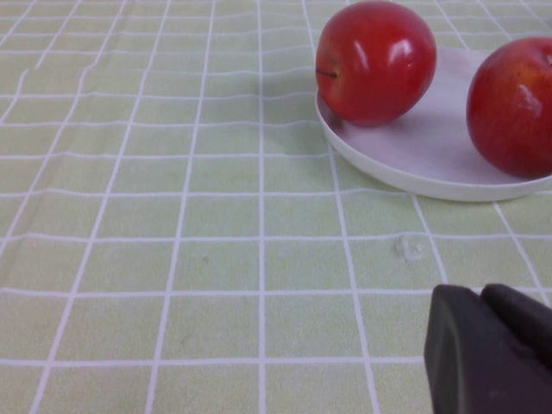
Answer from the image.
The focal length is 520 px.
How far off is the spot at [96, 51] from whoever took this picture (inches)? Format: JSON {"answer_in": 18.3}
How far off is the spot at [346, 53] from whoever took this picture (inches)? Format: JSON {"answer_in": 13.2}
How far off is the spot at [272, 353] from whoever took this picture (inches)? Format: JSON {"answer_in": 9.5}
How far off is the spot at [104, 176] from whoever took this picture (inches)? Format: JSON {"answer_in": 13.2}
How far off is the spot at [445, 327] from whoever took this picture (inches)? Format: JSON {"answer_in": 3.7}
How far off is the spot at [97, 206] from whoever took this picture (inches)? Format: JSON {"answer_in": 12.4}
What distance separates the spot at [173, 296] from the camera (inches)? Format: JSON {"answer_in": 10.4}
